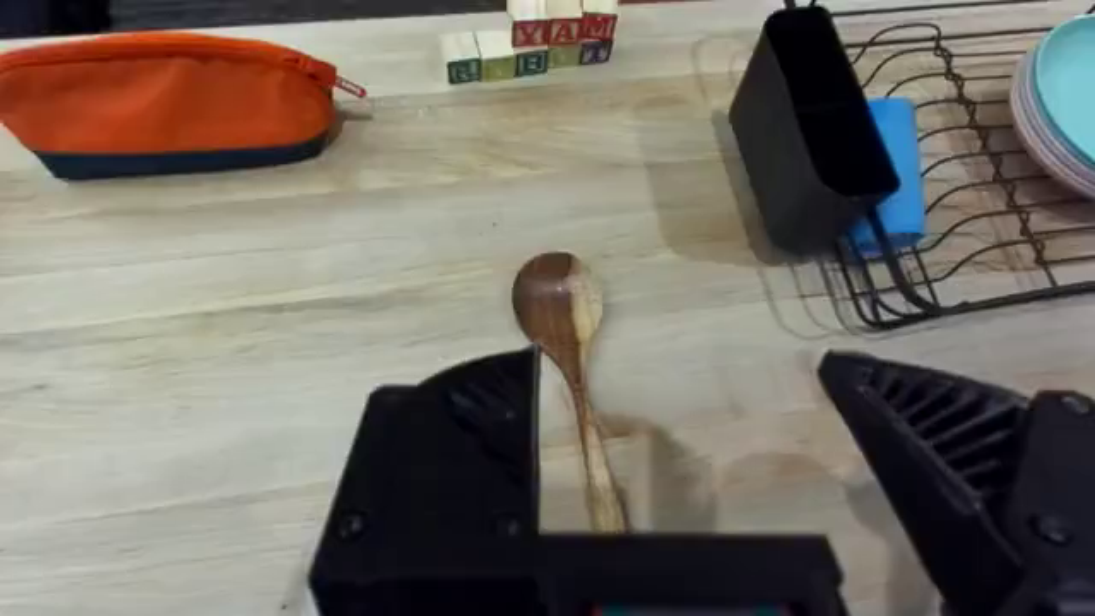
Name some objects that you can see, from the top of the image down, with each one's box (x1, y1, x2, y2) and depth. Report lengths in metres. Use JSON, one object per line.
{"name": "black plastic utensil holder", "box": [731, 7, 898, 255], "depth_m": 0.477}
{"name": "plastic plate", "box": [1035, 15, 1095, 166], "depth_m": 0.549}
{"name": "black wire dish rack", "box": [823, 19, 1095, 330], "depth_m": 0.544}
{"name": "wooden letter block", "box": [476, 31, 517, 82], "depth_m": 0.531}
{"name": "orange pencil case", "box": [0, 33, 364, 180], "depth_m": 0.450}
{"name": "wooden letter block", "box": [441, 33, 481, 84], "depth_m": 0.528}
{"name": "wooden letter block", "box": [580, 41, 613, 65], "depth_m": 0.558}
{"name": "wooden letter block", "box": [549, 44, 582, 70], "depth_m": 0.553}
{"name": "wooden letter block", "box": [517, 48, 549, 77], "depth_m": 0.546}
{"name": "blue sponge", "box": [849, 98, 926, 258], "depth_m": 0.456}
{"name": "wooden spoon", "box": [512, 253, 626, 532], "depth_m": 0.473}

